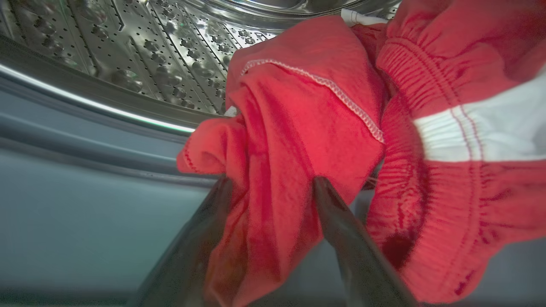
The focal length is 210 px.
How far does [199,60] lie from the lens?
0.778 feet

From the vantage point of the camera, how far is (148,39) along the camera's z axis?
0.22 m

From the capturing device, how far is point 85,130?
103 millimetres

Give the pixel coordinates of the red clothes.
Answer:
(298, 106)

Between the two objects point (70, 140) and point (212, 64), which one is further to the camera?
point (212, 64)

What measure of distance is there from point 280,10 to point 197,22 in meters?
0.11

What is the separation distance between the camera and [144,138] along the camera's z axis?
113mm

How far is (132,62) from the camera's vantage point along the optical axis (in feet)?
0.67

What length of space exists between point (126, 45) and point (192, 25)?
8.2cm

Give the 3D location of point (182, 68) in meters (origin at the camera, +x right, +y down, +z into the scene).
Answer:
(-0.102, -0.106, 0.226)

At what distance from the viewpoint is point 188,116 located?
12.4cm

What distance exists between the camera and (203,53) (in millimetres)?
242

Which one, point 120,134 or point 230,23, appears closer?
point 120,134

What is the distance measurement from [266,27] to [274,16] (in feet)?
0.06

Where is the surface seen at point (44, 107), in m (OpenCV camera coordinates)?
(-0.115, -0.028, 0.096)

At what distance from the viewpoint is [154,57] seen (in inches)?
8.50

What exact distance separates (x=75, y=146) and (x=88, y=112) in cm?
1.9
